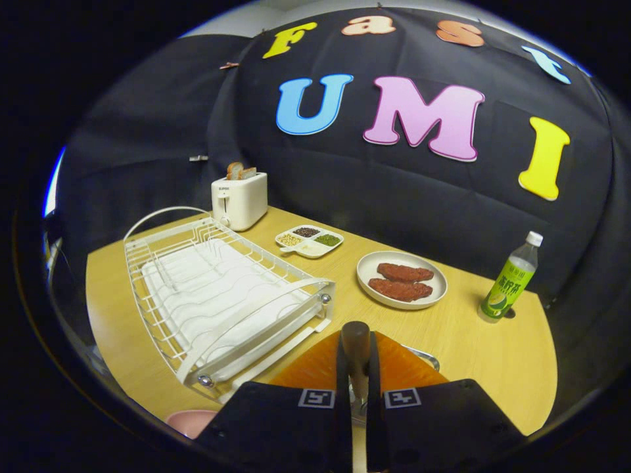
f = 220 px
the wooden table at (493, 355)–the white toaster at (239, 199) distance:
691 millimetres
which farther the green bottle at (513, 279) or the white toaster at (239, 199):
The white toaster
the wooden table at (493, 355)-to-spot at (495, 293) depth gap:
66 millimetres
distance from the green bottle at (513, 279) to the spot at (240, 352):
418 millimetres
